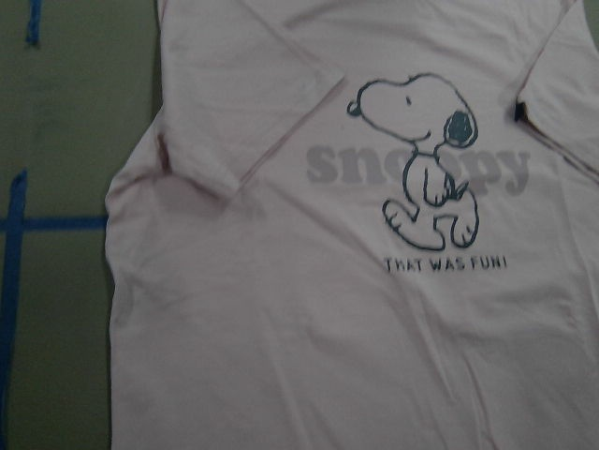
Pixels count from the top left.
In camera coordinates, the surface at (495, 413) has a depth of 324 mm.
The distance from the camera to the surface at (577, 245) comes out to 381 mm.
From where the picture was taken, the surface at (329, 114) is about 368 mm away.
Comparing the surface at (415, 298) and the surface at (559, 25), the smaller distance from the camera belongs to the surface at (415, 298).
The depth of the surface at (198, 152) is 334 mm.
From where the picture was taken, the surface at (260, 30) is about 379 mm away.
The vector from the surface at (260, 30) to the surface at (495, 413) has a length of 363 mm.
